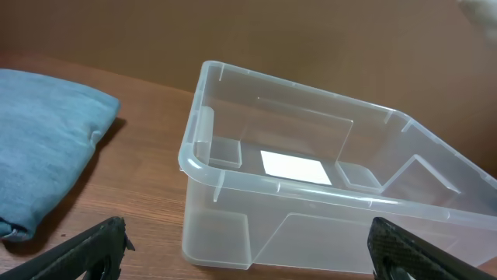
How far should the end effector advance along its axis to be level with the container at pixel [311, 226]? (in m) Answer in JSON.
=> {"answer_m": 0.092}
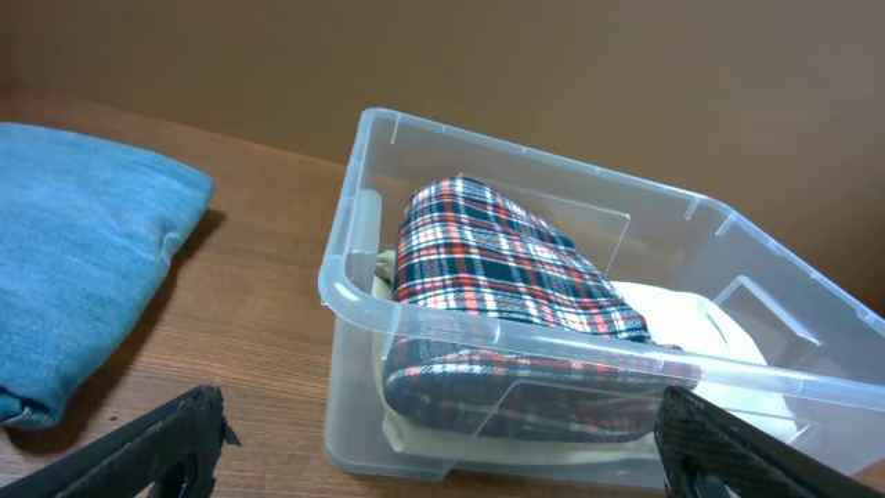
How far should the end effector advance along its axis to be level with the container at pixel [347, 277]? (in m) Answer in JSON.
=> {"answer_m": 0.080}
